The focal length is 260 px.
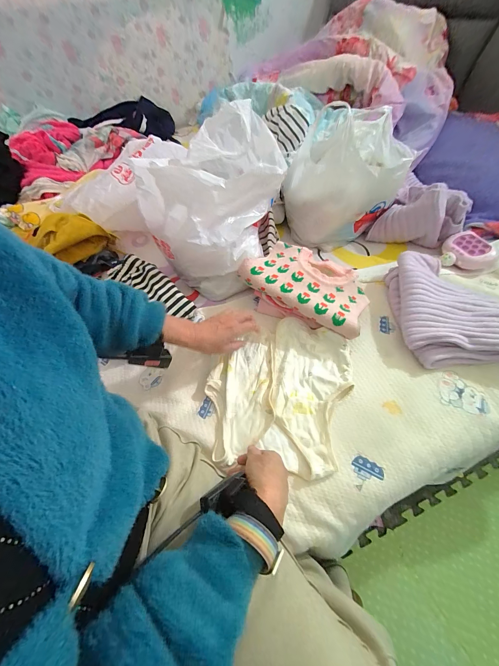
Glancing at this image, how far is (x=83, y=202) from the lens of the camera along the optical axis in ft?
2.46

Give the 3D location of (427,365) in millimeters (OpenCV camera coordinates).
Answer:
(330, 59, 479)

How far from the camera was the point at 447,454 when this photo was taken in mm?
425

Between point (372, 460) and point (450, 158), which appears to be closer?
point (372, 460)

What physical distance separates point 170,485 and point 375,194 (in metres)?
0.69

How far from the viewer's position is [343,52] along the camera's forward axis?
83.2 centimetres

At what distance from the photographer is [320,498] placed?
1.345 feet

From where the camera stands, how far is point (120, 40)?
1.16 metres

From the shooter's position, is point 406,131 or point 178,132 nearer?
point 406,131

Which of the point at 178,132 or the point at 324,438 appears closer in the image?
the point at 324,438

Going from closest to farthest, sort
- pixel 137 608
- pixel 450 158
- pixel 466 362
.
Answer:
pixel 137 608, pixel 466 362, pixel 450 158

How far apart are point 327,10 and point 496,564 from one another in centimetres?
200.3

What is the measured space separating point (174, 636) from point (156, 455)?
160mm

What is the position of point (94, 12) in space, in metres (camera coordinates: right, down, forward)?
(-0.649, -1.335, 1.080)

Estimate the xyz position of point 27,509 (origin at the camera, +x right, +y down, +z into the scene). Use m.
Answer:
(-0.126, 0.101, 0.147)

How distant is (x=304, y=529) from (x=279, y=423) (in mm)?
157

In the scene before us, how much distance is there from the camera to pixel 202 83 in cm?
148.1

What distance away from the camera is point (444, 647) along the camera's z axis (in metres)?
0.60

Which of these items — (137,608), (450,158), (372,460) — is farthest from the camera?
(450,158)

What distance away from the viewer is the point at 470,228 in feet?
2.25

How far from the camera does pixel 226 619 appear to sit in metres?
0.23

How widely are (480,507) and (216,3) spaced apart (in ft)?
7.21

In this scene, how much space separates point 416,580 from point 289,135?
125.4cm
